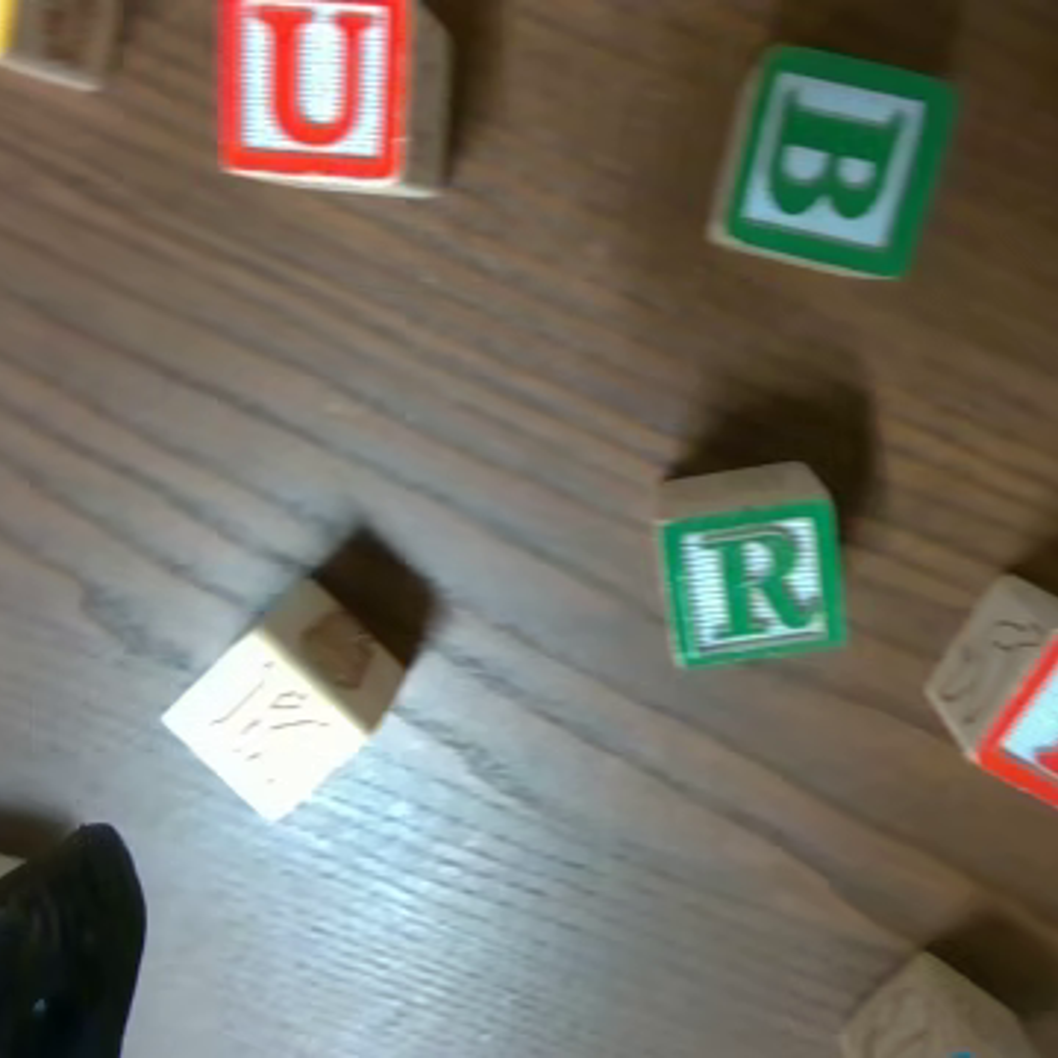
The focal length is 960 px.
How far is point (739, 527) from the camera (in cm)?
16.2
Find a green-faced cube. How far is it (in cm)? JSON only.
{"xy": [844, 119], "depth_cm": 14.4}
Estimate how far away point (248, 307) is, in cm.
18.8
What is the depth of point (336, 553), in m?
0.20
